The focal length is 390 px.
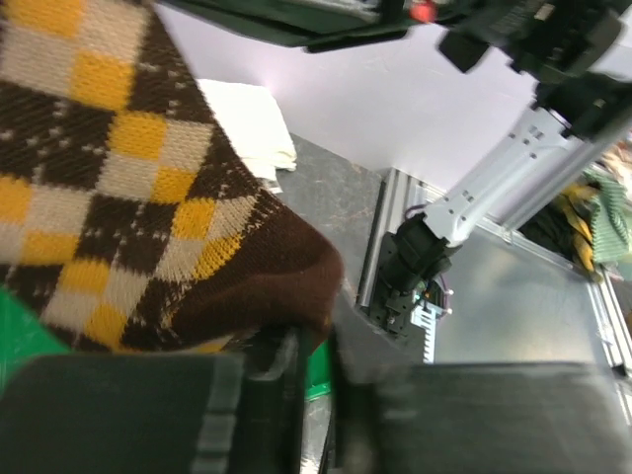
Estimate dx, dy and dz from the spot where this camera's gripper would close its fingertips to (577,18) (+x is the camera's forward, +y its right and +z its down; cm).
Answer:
(4.5, 13.1, -13.0)

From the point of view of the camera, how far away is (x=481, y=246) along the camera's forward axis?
0.811 metres

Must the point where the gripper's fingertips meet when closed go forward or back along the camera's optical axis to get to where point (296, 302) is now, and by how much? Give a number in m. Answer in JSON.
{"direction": "back", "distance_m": 0.042}

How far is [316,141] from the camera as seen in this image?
833 mm

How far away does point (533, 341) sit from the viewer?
697 millimetres

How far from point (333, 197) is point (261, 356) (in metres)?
0.662

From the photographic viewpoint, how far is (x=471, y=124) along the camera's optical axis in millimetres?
762

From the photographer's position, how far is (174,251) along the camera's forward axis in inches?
5.14

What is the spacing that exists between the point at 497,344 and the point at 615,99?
42.4cm

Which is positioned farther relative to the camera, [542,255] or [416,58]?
[542,255]

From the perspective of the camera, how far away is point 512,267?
80.7 centimetres

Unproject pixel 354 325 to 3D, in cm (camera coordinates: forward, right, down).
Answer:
(9.6, 0.8, 2.2)

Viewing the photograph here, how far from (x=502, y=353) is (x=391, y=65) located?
0.549 meters

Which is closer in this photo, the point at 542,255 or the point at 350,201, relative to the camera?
the point at 350,201

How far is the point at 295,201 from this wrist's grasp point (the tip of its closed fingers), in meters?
0.547

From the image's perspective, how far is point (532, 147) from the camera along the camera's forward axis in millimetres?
436

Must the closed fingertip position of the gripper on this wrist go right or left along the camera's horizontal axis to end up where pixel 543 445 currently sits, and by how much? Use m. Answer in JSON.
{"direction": "right", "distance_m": 0.019}

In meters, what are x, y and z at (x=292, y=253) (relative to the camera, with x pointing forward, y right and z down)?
(0.129, -0.010, 0.005)

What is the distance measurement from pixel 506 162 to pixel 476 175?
1.53 inches

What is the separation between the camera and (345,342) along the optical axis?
0.284 ft

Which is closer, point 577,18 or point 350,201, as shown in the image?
point 577,18

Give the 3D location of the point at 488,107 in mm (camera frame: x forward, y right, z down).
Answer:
(732, 317, -250)

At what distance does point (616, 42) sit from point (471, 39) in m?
0.083

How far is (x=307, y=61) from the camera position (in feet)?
2.453

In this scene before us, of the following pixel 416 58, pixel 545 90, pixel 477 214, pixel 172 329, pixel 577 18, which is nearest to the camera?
pixel 172 329

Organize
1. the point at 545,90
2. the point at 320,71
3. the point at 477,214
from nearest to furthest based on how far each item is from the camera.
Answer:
the point at 545,90, the point at 477,214, the point at 320,71

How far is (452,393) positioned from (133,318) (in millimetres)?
124
